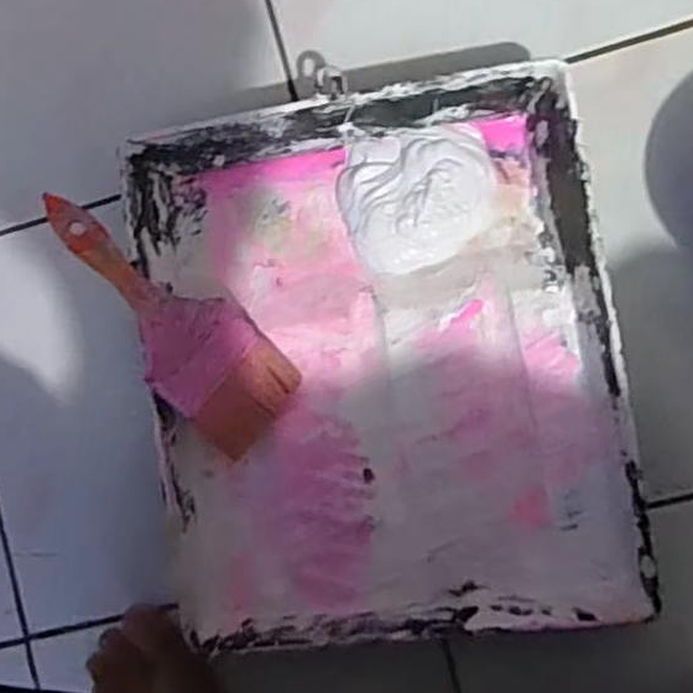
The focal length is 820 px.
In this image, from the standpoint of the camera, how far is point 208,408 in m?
0.532

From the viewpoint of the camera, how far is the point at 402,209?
55.9cm

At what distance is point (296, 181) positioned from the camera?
584mm

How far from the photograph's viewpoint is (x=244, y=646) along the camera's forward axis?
0.541m

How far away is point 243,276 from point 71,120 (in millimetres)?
182

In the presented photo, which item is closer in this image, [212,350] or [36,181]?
[212,350]

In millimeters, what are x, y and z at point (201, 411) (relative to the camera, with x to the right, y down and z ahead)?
(-96, 42, 532)

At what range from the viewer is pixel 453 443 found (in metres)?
0.562

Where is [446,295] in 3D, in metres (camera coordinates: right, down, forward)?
(0.064, -0.036, 0.563)

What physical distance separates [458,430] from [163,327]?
205mm

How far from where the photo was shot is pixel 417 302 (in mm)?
564

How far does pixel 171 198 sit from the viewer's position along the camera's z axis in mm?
580

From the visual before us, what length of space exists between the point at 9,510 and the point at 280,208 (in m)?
0.305

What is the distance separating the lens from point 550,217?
0.566 meters

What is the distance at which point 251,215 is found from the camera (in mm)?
585

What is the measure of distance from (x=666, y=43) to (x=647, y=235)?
0.130 metres

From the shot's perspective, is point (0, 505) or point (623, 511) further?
point (0, 505)

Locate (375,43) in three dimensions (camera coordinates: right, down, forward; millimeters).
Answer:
(20, -220, 586)

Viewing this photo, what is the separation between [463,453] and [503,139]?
21.6 cm

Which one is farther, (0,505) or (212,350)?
(0,505)

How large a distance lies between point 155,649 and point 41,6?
48.2 cm
